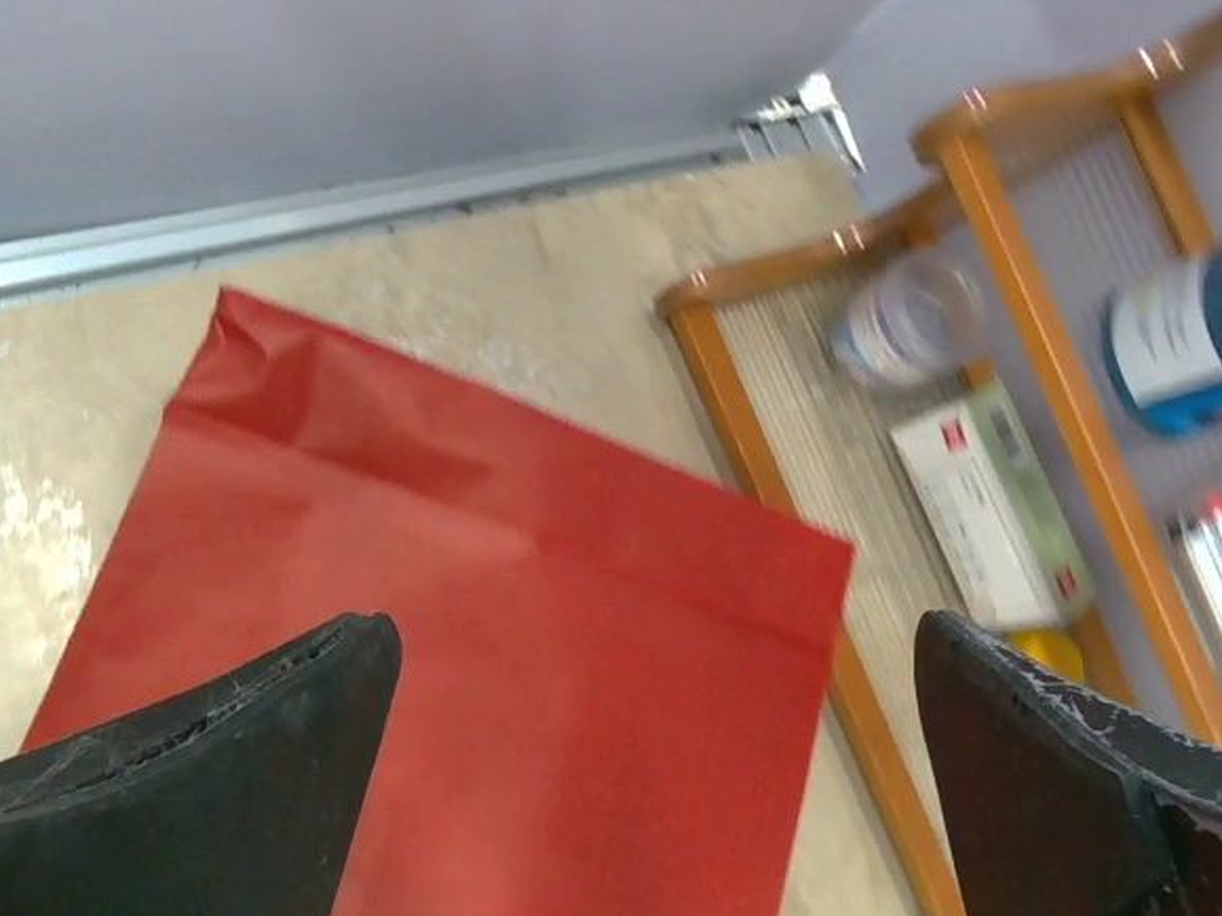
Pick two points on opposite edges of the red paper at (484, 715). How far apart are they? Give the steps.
True size ≈ 23.3 cm
Endpoints: (108, 557), (791, 845)
Size in the image = √((791 - 108)² + (845 - 557)²) = 741 px
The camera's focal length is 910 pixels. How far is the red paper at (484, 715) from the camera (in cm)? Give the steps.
Distance = focal length · true size / size in the image = 910 · 23.3 / 741 = 28.6 cm
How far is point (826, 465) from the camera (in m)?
0.45
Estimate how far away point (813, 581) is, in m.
0.34
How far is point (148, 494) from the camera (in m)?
0.24
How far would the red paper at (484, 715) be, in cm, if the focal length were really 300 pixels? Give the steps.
Distance = focal length · true size / size in the image = 300 · 23.3 / 741 = 9.4 cm
